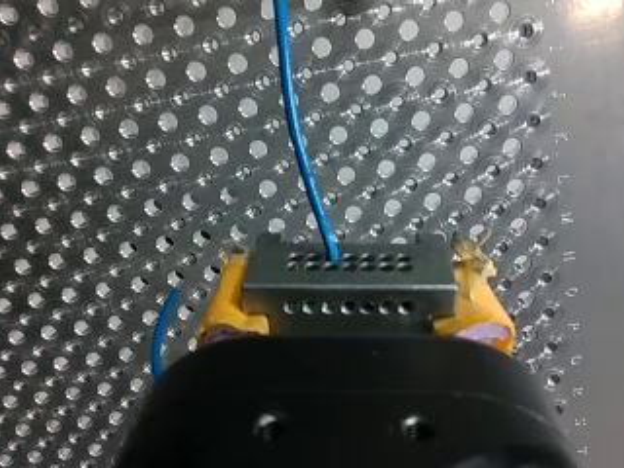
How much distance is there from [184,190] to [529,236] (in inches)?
7.47

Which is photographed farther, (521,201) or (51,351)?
(51,351)

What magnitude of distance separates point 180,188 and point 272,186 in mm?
50

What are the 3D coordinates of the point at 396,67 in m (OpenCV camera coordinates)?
(0.043, -0.083, 0.294)

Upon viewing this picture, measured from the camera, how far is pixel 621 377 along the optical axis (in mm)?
332

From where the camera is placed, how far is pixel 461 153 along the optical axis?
11.96 inches

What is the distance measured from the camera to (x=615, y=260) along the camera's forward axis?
311mm

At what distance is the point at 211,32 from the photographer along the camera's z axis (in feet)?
0.983

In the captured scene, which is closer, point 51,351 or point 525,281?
point 525,281

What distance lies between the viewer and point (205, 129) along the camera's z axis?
315mm

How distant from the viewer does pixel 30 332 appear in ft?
1.198

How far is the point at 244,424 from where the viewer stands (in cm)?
7.7

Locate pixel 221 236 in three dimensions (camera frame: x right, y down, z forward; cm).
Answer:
(-5.1, 0.2, 33.3)

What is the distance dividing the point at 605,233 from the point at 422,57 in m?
0.136

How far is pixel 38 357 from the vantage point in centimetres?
37.0

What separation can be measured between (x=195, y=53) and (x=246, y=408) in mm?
257

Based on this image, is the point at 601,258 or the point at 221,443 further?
the point at 601,258

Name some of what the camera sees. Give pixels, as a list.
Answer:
- single connector [346, 266]
